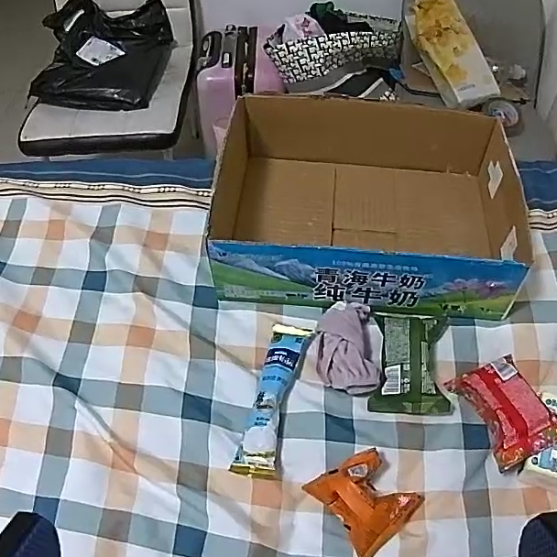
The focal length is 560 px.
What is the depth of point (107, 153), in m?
1.29
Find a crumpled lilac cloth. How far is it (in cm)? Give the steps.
Position in the image: (344, 348)
Endpoints: (336, 304), (352, 394)
Apparent size = √((352 - 336)² + (394 - 304)²) = 91 px
Physical size ≈ 9.8 cm
Depth = focal length × physical size / apparent size = 560 × 9.8 / 91 = 60.3 cm
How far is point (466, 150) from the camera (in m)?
0.70
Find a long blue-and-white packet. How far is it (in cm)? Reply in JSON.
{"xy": [269, 398], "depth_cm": 55.5}
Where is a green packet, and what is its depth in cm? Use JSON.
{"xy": [404, 365], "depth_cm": 55.4}
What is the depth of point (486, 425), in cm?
56.7
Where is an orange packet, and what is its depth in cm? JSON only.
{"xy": [363, 499], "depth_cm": 48.8}
